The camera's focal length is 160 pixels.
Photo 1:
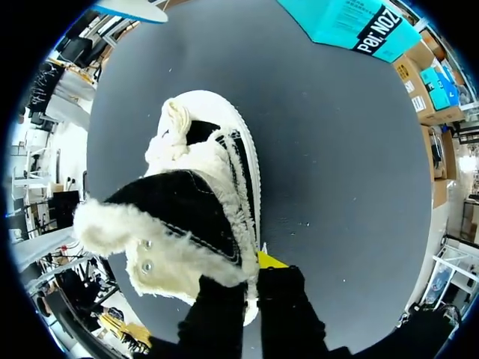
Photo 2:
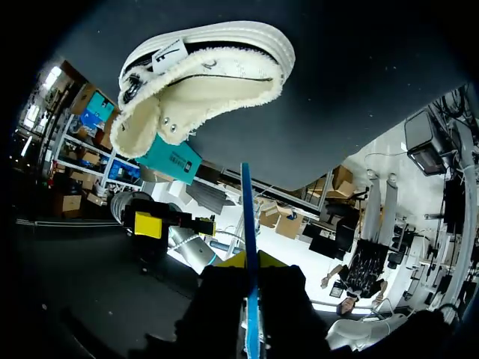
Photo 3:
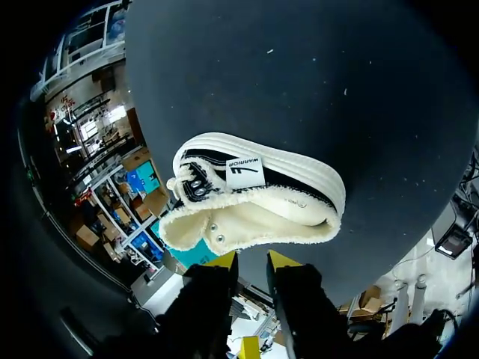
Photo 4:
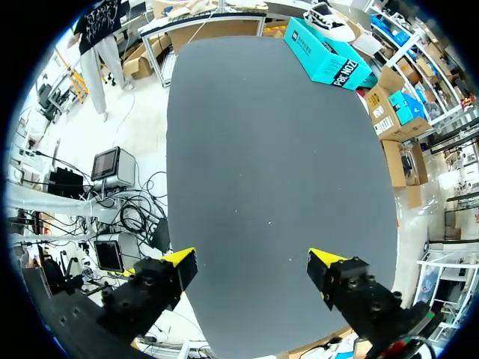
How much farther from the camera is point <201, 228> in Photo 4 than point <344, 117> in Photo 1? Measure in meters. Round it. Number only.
0.15
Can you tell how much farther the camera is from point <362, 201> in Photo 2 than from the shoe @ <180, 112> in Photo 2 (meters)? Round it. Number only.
1.97
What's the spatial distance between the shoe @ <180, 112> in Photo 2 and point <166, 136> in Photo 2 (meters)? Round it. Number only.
0.03
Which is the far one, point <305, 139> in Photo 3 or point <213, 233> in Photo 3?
point <213, 233> in Photo 3
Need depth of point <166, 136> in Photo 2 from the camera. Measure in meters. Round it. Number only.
0.16
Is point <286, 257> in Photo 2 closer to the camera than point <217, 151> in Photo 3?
No.
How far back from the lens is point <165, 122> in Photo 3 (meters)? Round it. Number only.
0.28
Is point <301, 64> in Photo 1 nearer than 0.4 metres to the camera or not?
Yes.
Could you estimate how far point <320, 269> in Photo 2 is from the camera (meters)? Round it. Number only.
2.81
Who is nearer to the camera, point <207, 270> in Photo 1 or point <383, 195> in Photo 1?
point <207, 270> in Photo 1
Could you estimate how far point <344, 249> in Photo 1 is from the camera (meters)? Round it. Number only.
0.17
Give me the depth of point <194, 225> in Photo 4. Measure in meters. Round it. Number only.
0.31
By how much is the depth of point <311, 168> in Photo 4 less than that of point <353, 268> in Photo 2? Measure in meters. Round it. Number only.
0.90
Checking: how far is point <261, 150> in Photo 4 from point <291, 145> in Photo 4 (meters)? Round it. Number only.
0.07
